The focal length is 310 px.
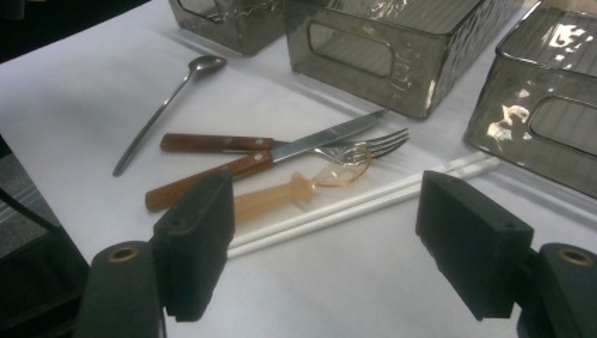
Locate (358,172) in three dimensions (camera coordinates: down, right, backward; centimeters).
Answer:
(0.2, 4.5, -22.8)

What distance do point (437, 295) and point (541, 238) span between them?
76 millimetres

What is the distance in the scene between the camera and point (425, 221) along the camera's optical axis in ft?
0.313

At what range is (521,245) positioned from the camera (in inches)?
2.61

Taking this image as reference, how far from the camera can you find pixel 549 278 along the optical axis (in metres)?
0.059

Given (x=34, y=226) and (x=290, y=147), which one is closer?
(x=290, y=147)

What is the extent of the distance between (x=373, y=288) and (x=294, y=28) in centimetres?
22.7

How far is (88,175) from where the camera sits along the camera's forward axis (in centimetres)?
25.9

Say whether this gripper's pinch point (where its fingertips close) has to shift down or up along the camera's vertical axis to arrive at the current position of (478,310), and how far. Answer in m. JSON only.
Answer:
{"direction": "down", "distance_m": 0.027}

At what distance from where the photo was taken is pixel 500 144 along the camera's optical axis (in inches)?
8.40

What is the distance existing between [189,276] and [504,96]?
209mm

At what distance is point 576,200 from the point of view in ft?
0.644

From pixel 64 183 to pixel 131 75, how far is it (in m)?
0.156

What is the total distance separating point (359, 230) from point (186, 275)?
149 mm

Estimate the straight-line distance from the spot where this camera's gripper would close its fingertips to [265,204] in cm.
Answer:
10.1

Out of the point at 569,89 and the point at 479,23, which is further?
the point at 479,23

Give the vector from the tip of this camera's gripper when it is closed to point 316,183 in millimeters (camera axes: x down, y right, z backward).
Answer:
(4, 4, -108)

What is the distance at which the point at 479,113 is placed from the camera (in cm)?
21.2

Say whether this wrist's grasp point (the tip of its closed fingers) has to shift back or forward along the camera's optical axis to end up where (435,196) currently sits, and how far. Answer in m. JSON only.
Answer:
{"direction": "back", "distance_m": 0.023}

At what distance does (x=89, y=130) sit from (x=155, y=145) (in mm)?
82

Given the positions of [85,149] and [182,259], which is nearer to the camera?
[182,259]

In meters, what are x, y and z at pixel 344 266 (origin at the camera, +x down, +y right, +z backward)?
(0.059, 0.028, -0.186)

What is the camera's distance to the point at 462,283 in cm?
7.9

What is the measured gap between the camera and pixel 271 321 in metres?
0.171

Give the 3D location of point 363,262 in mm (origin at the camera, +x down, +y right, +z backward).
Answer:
(57, 40, -186)

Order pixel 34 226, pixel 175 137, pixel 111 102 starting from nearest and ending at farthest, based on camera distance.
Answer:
1. pixel 175 137
2. pixel 111 102
3. pixel 34 226

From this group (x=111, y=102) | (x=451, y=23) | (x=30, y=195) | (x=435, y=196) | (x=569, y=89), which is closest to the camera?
(x=435, y=196)
